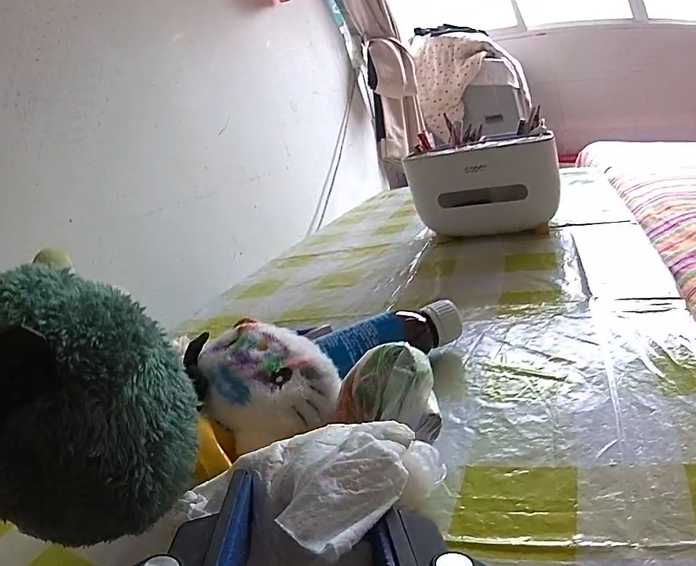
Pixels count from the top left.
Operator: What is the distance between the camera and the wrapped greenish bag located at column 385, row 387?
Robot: 20.5 centimeters
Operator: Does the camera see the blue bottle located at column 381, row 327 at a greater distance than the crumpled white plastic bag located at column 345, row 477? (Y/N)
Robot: Y
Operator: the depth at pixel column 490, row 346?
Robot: 31.6 centimeters
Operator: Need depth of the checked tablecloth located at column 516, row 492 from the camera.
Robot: 18.3 centimeters
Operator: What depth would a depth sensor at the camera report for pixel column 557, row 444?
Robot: 20.5 centimeters
